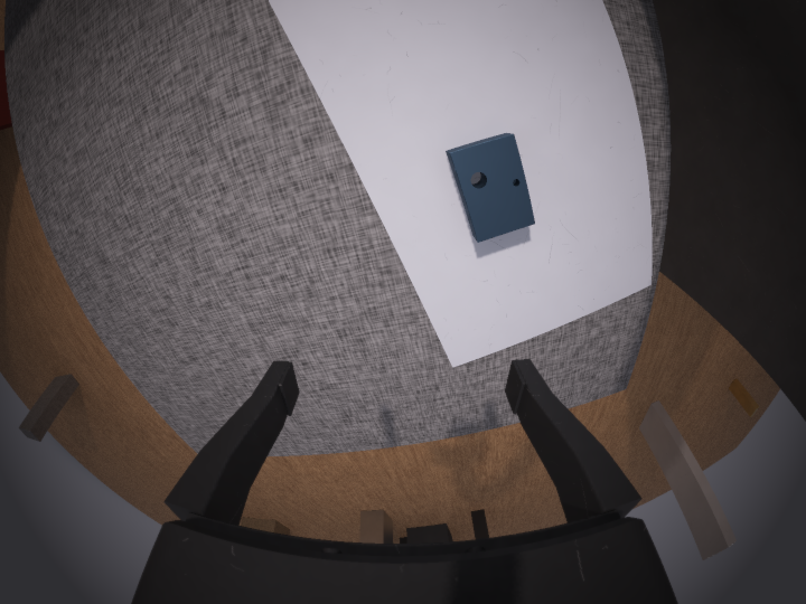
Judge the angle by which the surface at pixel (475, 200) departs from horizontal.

0 deg

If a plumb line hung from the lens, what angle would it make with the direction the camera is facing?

32 deg

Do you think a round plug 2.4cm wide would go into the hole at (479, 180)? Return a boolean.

false

